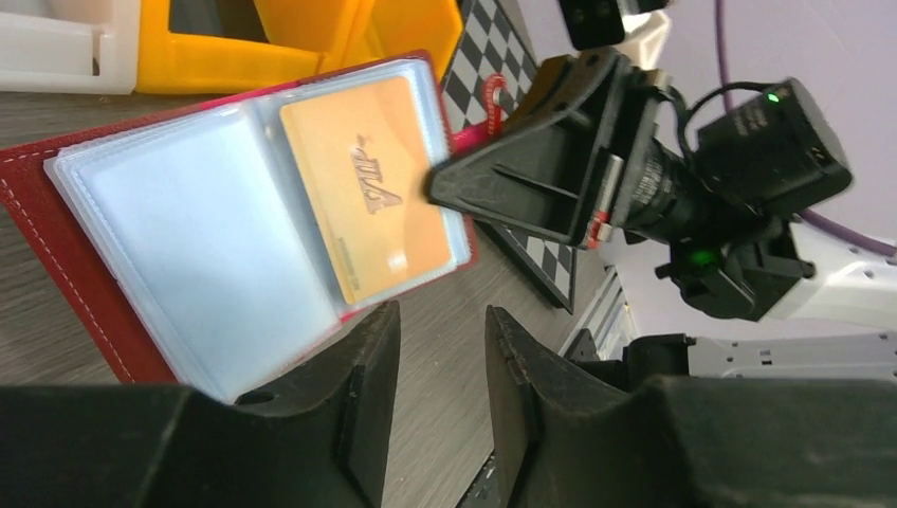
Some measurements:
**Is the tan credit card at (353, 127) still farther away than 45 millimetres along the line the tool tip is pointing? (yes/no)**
yes

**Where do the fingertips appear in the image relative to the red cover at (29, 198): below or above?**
below

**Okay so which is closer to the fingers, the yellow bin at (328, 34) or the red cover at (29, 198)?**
the red cover

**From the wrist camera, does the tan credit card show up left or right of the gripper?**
left

